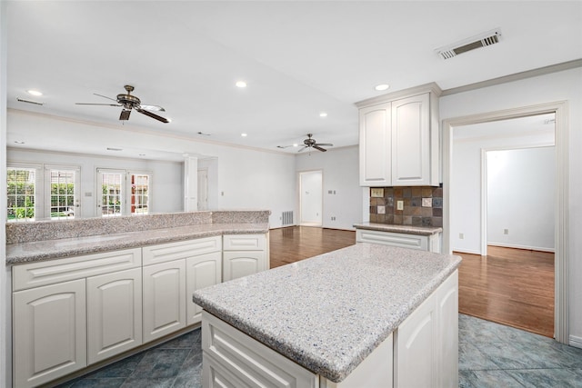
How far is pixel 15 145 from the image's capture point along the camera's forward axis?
5.98 metres

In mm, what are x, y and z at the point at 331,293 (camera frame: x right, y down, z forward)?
(150, 371, 962)

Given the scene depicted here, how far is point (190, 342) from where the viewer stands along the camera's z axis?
222 centimetres

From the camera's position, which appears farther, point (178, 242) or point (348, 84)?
point (348, 84)

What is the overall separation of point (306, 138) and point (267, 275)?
5544mm

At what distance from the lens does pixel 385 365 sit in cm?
79

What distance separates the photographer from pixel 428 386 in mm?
1102

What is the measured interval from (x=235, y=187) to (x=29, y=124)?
14.0 feet

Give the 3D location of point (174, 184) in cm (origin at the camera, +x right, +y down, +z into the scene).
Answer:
(-408, -35, 905)

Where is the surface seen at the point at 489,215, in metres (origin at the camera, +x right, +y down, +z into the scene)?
(4.41, 0.48, 5.75)

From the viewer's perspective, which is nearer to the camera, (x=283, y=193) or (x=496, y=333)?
(x=496, y=333)

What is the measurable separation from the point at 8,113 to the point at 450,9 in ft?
19.4

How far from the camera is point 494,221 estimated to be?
5.70 meters

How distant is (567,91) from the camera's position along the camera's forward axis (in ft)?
7.47

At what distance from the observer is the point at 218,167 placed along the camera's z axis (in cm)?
691

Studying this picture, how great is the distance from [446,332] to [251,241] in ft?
5.73

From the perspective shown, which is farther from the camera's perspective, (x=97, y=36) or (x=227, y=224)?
(x=227, y=224)

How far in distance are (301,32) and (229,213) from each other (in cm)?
199

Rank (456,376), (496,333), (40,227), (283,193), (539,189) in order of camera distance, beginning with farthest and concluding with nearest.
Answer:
(283,193)
(539,189)
(496,333)
(40,227)
(456,376)

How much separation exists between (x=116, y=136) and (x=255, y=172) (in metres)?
3.68

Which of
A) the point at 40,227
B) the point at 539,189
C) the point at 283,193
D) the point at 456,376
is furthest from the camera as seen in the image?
the point at 283,193

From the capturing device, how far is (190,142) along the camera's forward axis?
20.5 feet

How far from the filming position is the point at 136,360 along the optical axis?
1978 millimetres
